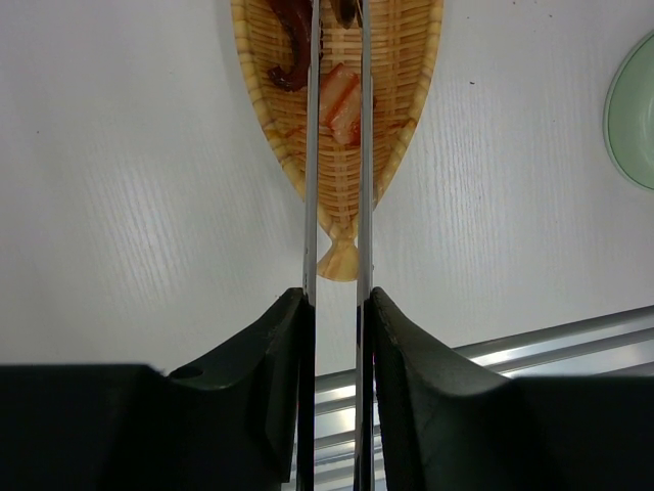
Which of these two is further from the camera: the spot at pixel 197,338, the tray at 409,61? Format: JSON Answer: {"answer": "spot at pixel 197,338"}
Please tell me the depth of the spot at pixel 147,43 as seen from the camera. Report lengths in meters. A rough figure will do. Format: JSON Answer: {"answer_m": 0.22}
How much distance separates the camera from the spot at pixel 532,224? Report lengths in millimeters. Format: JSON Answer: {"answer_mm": 270}
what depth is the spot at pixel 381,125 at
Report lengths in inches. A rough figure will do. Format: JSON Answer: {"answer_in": 9}
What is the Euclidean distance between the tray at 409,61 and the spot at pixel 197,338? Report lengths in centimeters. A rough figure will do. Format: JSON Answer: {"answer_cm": 22}
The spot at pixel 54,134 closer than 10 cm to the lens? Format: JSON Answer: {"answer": false}
